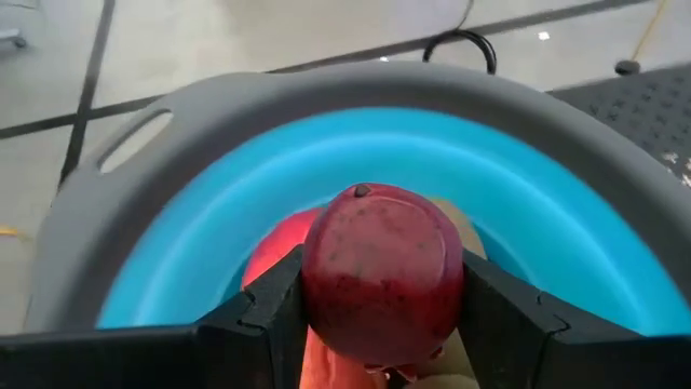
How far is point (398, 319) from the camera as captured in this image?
80 mm

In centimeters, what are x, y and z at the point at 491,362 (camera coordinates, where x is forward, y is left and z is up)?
(7.7, -3.2, -3.6)

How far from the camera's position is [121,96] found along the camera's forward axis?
5.121ft

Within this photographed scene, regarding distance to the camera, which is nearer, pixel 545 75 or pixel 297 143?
pixel 297 143

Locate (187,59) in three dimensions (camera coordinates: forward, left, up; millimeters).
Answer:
(1634, 758, 650)

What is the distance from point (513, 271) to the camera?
14.2 centimetres

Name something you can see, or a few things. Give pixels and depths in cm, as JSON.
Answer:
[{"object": "round blue bowl", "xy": [540, 216], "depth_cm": 13.1}, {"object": "dark red round fruit", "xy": [380, 269], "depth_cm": 8.0}]

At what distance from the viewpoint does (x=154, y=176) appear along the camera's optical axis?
124 mm

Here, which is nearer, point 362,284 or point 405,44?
point 362,284

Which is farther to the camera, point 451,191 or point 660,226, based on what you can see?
point 451,191

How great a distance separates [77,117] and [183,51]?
1.807 feet

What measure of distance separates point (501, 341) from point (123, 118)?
179.3 cm

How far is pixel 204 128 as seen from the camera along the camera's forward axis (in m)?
0.13

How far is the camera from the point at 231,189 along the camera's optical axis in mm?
143

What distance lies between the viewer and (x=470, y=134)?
13.4 centimetres

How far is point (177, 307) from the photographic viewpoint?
13.5cm

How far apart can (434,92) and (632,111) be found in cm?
14.7

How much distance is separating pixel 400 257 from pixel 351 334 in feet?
0.07
